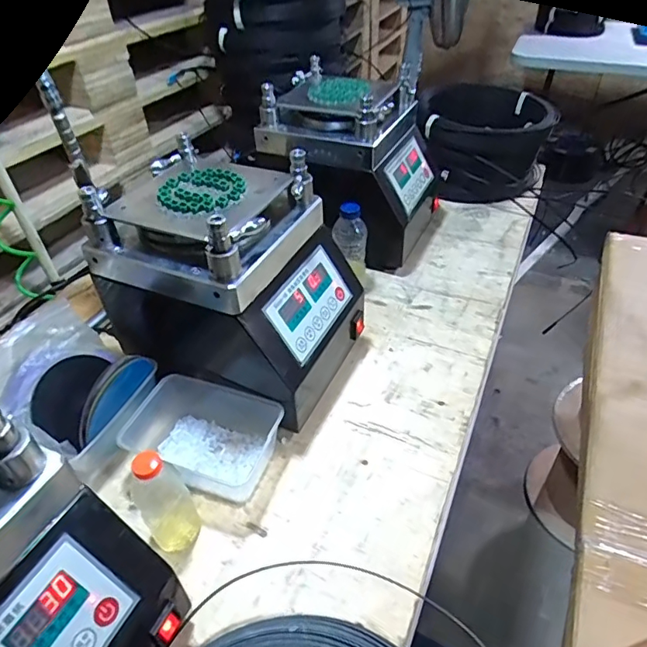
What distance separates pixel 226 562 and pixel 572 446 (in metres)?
0.990

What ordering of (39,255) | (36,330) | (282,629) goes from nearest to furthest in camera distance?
(282,629) → (36,330) → (39,255)

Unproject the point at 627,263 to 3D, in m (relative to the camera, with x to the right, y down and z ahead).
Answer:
(0.691, -0.137, 1.141)

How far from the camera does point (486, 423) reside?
1.680 metres

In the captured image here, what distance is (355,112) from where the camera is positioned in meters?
0.767

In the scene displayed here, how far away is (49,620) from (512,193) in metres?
1.040

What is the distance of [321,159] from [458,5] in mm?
1115

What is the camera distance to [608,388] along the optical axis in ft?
2.887

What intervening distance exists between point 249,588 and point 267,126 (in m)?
0.691

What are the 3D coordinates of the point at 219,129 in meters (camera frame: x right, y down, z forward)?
(-0.283, -0.525, 1.360)

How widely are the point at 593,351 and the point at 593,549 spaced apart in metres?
0.388

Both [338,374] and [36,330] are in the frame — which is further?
[338,374]

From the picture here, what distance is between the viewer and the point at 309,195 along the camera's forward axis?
645 mm

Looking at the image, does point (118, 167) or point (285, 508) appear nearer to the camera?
point (285, 508)

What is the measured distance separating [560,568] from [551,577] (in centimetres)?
3.4

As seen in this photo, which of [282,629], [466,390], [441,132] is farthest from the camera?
[441,132]

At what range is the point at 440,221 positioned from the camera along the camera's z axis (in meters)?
1.062

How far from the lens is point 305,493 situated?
1.969ft

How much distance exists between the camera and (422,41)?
1927 mm

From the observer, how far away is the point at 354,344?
77.3 centimetres

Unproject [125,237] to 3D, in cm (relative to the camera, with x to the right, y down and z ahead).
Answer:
(-24.2, -10.5, 61.1)

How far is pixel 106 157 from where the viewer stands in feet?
3.503
